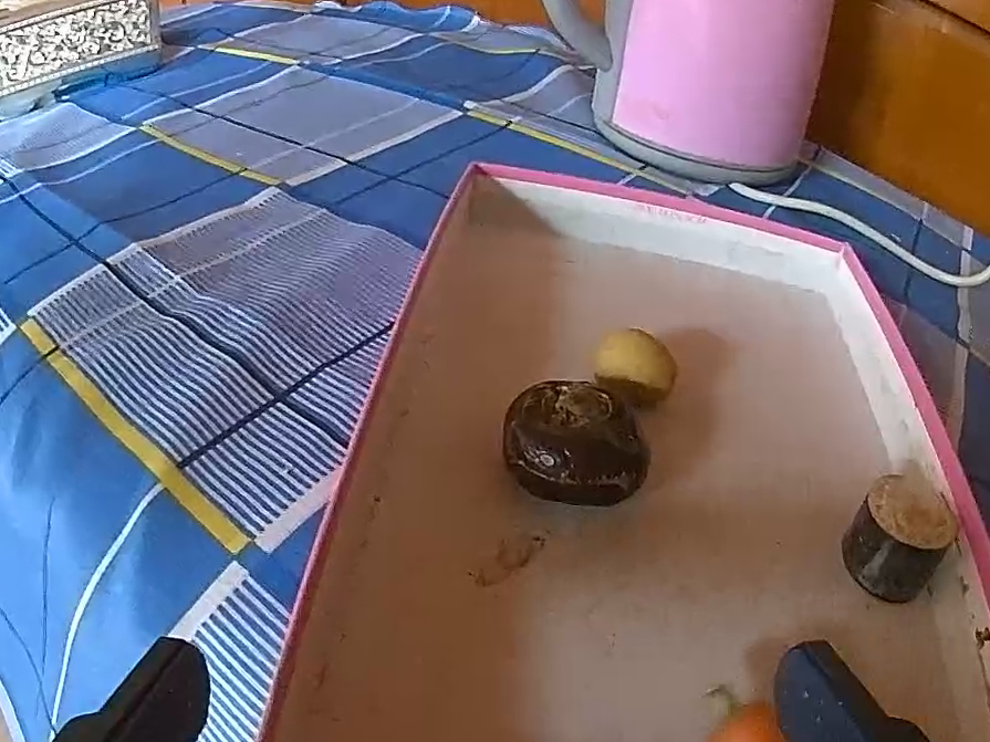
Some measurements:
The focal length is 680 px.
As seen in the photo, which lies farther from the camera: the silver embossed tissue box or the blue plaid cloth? the silver embossed tissue box
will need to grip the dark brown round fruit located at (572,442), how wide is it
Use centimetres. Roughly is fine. 4cm
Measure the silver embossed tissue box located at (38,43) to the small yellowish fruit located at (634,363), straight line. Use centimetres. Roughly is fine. 56cm
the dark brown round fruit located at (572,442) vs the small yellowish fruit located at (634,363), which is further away the small yellowish fruit
